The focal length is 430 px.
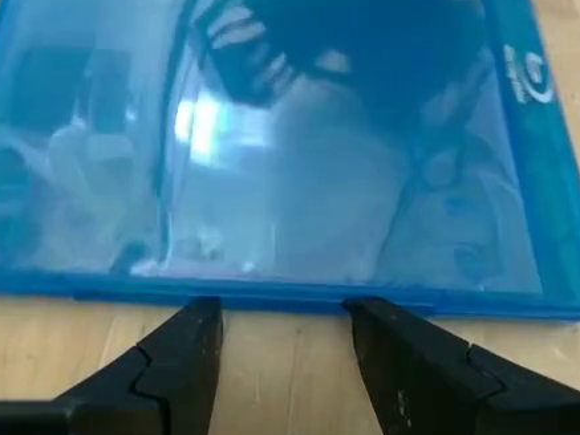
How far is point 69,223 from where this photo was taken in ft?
0.362

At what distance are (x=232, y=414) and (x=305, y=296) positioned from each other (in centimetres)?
3.2

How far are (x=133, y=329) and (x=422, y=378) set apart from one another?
0.217 ft

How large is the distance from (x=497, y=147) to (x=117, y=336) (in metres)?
0.119

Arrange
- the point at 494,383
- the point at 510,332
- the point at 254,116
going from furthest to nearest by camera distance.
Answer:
the point at 254,116 > the point at 510,332 > the point at 494,383

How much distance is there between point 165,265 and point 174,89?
0.059 meters

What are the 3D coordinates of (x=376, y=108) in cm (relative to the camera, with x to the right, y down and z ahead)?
(2.6, -3.4, 13.8)

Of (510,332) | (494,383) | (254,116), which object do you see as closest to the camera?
(494,383)

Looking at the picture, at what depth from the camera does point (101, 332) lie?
99 mm

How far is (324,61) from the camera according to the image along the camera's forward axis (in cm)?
14.5

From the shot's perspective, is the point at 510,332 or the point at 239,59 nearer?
the point at 510,332

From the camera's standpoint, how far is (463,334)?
10.8cm

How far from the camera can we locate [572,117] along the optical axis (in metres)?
0.145

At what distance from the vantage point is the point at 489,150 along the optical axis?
13.4cm

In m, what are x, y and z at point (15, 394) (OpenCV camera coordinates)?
(-0.062, 0.040, 0.090)

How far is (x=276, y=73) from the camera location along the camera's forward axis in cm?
14.1

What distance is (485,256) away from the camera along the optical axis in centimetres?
11.8

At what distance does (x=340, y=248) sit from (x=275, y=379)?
38mm

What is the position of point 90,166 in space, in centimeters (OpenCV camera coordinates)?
(-5.7, -1.5, 11.9)

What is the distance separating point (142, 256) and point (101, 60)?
0.237 ft

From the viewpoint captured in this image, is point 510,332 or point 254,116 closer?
point 510,332

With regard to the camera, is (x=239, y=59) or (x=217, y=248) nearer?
(x=217, y=248)

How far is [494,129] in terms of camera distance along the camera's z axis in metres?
0.138
